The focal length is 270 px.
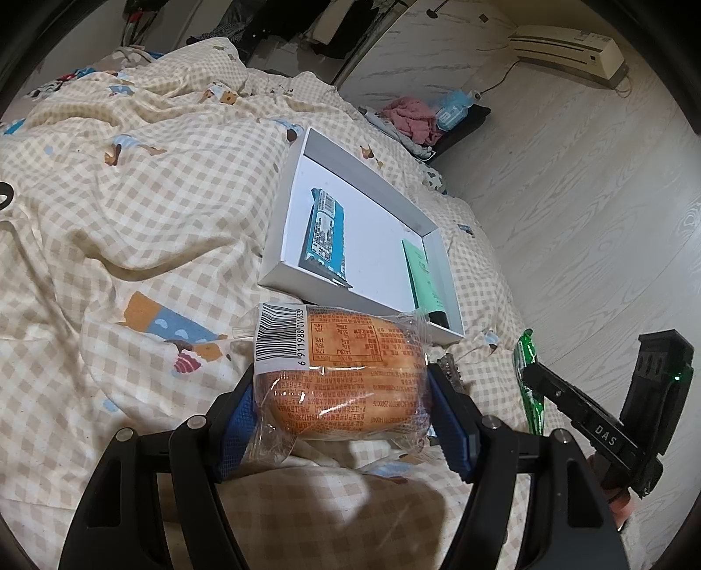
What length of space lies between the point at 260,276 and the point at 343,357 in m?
0.118

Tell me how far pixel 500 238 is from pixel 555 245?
242 mm

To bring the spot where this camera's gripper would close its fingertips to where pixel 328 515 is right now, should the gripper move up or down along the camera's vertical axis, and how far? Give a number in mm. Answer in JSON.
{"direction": "down", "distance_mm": 62}

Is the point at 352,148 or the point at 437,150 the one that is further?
the point at 437,150

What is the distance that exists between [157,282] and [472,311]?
0.385 metres

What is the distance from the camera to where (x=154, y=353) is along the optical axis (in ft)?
0.347

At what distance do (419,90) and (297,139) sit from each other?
1823 mm

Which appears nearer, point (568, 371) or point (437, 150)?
point (568, 371)

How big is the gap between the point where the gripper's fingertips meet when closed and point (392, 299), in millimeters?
189

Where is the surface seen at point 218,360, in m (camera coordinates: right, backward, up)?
(-0.061, -0.120, -0.030)

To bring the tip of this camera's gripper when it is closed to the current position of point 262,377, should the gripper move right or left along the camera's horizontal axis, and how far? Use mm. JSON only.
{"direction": "left", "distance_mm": 30}

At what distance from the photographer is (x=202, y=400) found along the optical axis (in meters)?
0.114

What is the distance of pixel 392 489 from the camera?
0.380 ft

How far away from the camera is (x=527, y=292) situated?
733 mm

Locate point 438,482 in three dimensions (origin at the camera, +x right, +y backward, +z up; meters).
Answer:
(0.057, -0.126, -0.109)

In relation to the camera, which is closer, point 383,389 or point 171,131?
point 383,389

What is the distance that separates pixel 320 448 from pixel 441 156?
1.652m

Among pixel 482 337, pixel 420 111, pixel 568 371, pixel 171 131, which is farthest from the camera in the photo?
pixel 420 111

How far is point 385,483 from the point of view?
120mm

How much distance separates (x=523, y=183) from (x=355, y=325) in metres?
1.123

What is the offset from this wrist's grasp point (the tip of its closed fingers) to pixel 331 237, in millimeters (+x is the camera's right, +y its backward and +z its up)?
(-10, -95, 87)

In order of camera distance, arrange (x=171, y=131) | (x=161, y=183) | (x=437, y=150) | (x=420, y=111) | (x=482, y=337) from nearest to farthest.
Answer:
(x=161, y=183)
(x=171, y=131)
(x=482, y=337)
(x=420, y=111)
(x=437, y=150)

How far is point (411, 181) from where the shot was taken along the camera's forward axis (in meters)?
0.588

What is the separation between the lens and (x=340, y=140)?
1.186 feet

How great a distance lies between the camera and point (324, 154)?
11.68 inches

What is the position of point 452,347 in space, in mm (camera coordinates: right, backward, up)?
(147, -336, -65)

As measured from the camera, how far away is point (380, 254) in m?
0.323
